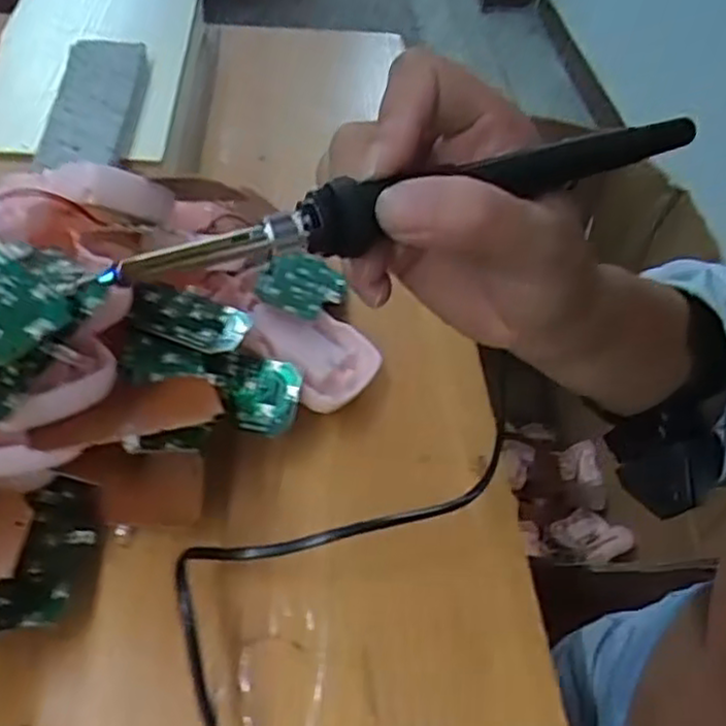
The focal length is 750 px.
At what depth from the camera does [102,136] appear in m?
0.45

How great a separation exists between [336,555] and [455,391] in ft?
0.37

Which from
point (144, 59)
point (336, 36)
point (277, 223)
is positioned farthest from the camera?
point (336, 36)

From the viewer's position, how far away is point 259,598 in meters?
0.33

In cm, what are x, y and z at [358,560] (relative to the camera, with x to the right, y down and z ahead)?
(-0.2, 9.0, 34.1)

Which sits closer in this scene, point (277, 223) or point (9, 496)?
point (277, 223)

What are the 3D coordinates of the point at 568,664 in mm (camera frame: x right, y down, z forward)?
(123, 180, 446)

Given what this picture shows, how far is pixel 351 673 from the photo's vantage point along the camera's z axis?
12.33 inches

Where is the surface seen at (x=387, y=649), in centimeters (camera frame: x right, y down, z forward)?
(1.0, 12.4, 32.2)

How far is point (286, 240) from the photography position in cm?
21.5

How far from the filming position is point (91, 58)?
0.51m

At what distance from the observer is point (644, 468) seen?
0.34 metres

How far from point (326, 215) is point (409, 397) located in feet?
0.65

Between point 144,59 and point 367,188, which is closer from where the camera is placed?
point 367,188

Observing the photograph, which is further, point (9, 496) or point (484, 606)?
point (484, 606)

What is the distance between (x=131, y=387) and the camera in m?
0.32

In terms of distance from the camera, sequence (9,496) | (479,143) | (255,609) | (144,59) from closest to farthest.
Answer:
(479,143)
(9,496)
(255,609)
(144,59)

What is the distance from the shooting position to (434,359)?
0.41 m

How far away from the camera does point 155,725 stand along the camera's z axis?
0.947 feet

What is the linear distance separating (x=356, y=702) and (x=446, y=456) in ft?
0.43

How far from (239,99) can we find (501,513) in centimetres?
41.7

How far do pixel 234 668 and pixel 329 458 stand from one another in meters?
0.11

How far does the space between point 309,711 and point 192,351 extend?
0.531 ft
